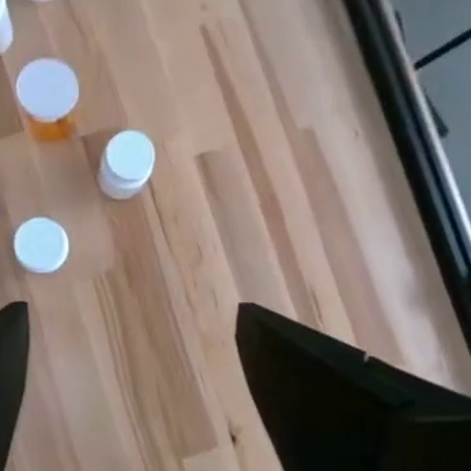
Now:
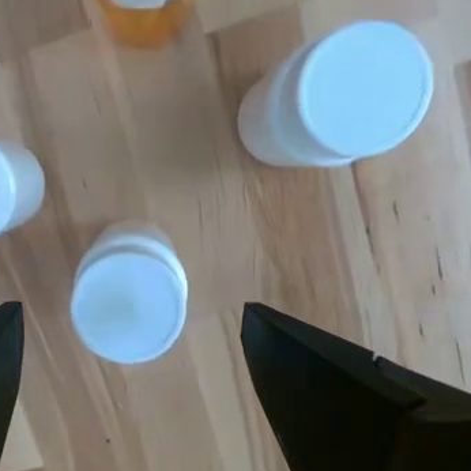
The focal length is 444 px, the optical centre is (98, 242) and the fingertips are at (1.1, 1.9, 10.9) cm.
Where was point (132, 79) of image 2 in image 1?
[44, 157]
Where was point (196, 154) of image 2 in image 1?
[77, 194]
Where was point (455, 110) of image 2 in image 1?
[195, 175]
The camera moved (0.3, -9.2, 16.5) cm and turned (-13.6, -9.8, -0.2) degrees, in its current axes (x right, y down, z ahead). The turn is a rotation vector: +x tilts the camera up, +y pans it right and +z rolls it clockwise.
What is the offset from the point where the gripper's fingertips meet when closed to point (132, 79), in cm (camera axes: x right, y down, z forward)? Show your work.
Match in image 1: (44, 157)
Lens distortion: small
Corrected for the turn = (44, 157) rotated by (13.6, 9.8, 0.2) degrees = (120, 41)
Disparity in y = 41 - 79 = -38 px
Pixels from centre = 41 - 242 = -201 px
Depth = (focal length × move down - pixels from centre × move ahead) / disparity = (444 × (-9.2) - (-201) × 16.5) / (-38) = (-4084.8 - (-3316.5)) / (-38) = -768.3 / (-38) = 20.2 cm
Right of the camera = (x - centre x) × depth / focal length = (132 - 98) × 20.2 / 444 = 1.5 cm
Down from the camera = (y - centre y) × depth / focal length = (79 - 242) × 20.2 / 444 = -7.4 cm
From the fingertips = (right, down, depth) - fingertips = (1.5, -7.4, 20.2) - (1.1, 1.9, 10.9) = (0.4, -9.3, 9.3) cm
Between the fingers? no
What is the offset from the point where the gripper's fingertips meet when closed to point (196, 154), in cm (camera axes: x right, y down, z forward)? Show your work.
Match in image 1: (77, 194)
Lens distortion: small
Corrected for the turn = (77, 194) rotated by (13.6, 9.8, 0.2) degrees = (155, 81)
Disparity in y = 81 - 154 = -73 px
Pixels from centre = 81 - 242 = -161 px
Depth = (focal length × move down - pixels from centre × move ahead) / disparity = (444 × (-9.2) - (-161) × 16.5) / (-73) = (-4084.8 - (-2656.5)) / (-73) = -1428.3 / (-73) = 19.6 cm
Right of the camera = (x - centre x) × depth / focal length = (196 - 98) × 19.6 / 444 = 4.3 cm
Down from the camera = (y - centre y) × depth / focal length = (154 - 242) × 19.6 / 444 = -3.9 cm
From the fingertips = (right, down, depth) - fingertips = (4.3, -3.9, 19.6) - (1.1, 1.9, 10.9) = (3.2, -5.8, 8.7) cm
Between the fingers? no
